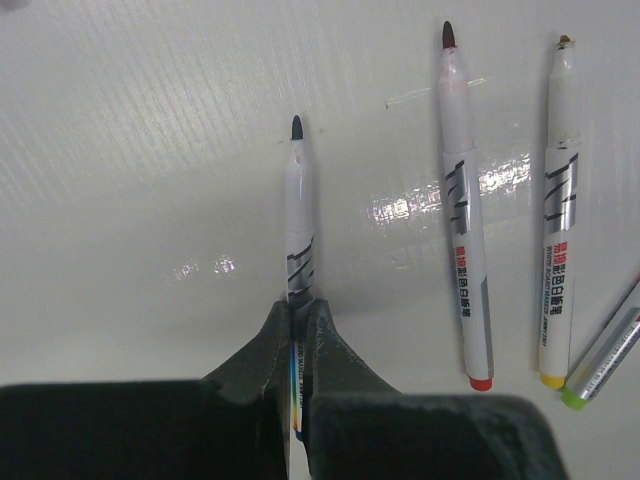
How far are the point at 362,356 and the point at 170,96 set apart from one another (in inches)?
4.58

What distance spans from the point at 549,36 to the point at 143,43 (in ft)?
0.37

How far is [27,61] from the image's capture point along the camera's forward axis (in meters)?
0.11

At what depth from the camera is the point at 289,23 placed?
10.6cm

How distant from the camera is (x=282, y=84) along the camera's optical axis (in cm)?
11.3

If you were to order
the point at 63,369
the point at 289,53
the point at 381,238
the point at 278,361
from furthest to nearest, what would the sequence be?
the point at 63,369 → the point at 381,238 → the point at 289,53 → the point at 278,361

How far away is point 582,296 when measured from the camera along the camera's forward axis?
146 millimetres

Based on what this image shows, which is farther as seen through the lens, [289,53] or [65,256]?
[65,256]

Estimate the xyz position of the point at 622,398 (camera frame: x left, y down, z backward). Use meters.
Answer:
(-0.131, 0.068, -0.170)

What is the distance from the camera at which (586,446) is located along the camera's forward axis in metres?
0.18

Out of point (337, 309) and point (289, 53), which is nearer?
point (289, 53)

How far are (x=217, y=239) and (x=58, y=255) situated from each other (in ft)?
0.19

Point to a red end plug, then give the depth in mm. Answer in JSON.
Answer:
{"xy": [481, 384], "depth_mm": 156}

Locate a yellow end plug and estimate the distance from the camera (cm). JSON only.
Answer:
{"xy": [552, 381], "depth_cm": 15.5}

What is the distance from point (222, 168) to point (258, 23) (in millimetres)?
43

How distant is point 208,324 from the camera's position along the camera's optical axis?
0.15m

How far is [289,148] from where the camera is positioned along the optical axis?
4.76 inches

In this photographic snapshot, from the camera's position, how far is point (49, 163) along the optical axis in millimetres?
123

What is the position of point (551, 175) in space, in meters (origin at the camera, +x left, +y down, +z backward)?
(-0.071, -0.021, -0.121)
